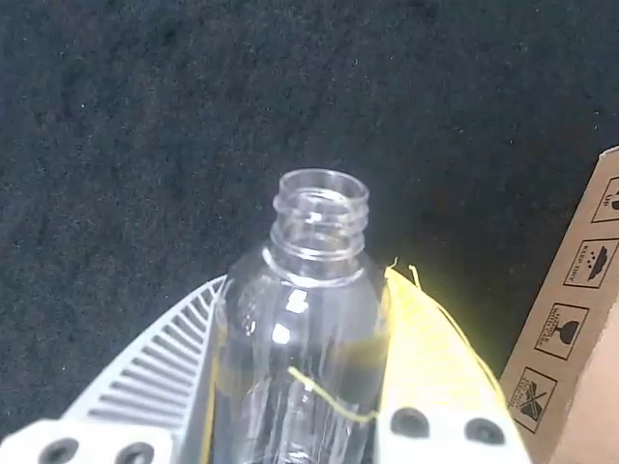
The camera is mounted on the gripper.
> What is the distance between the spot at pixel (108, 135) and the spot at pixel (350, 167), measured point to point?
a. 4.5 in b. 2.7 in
a
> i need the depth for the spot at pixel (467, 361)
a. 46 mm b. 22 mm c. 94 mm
c
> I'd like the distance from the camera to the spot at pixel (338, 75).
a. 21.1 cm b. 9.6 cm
a
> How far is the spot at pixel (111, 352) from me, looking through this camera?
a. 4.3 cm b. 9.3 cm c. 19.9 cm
c
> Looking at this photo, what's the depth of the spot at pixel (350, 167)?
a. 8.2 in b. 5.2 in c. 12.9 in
a
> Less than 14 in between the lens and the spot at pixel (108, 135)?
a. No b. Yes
b
